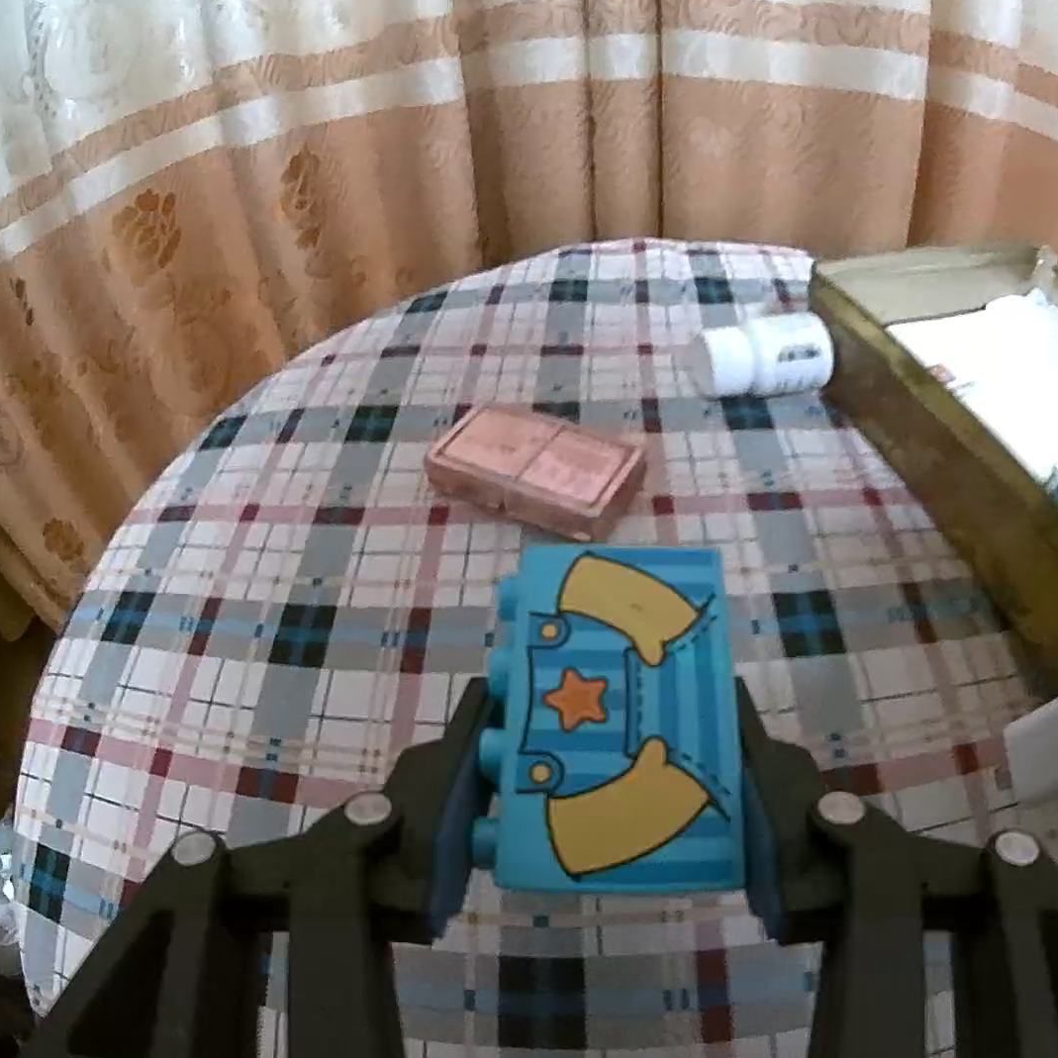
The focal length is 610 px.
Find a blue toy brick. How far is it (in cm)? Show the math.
Pixel: (613, 761)
Edge pixels: (505, 719), (736, 719)
Apparent span = 736 - 505 = 231 px
Physical span ≈ 3.7 cm
Depth = focal length · physical span / apparent span = 610 · 3.7 / 231 = 9.8 cm
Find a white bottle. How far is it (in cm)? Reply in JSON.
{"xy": [767, 354], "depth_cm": 23.6}
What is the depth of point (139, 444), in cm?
53.7
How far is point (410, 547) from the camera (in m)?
0.208
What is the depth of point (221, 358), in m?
0.497
